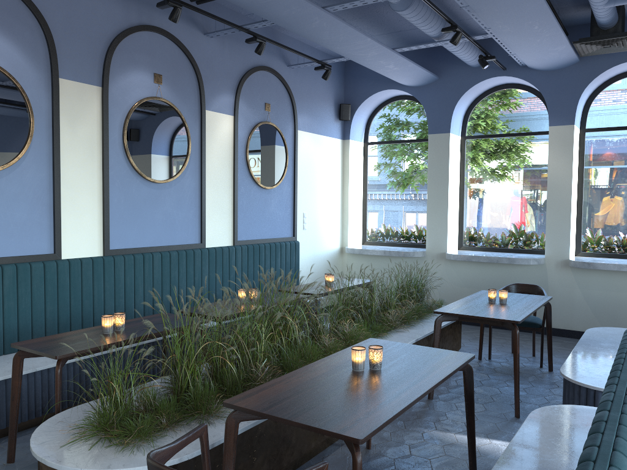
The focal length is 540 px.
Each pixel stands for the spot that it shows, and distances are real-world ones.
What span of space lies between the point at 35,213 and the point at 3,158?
1.63 feet

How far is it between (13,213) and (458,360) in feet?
11.5

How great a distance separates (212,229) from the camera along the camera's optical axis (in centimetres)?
616

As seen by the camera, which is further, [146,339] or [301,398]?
[146,339]

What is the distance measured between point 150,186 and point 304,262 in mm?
2922

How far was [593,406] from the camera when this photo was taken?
12.0 feet

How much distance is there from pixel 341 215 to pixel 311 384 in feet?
19.8

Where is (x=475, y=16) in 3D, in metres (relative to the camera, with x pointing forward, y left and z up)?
(5.28, -1.57, 2.12)

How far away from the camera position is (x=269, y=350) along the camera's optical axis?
375 centimetres

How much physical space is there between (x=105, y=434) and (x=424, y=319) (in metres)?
3.56

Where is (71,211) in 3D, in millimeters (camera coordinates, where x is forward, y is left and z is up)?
(4698, 2095, 204)

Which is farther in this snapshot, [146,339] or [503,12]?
[503,12]

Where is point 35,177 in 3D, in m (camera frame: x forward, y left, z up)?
(4.42, 2.26, 0.47)

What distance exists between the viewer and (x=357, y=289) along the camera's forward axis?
4.65 m

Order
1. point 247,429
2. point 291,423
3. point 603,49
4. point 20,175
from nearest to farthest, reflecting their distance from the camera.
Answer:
1. point 291,423
2. point 247,429
3. point 20,175
4. point 603,49

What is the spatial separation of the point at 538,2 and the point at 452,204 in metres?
3.47

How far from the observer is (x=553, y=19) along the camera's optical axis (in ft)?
17.1

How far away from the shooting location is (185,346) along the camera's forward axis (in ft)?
9.82

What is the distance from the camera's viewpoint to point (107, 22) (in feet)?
16.2

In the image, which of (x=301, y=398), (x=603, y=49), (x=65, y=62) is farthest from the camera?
(x=603, y=49)

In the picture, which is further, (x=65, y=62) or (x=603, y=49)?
(x=603, y=49)

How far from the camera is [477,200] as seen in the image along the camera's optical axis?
7951 millimetres

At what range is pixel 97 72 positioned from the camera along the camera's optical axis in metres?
4.86
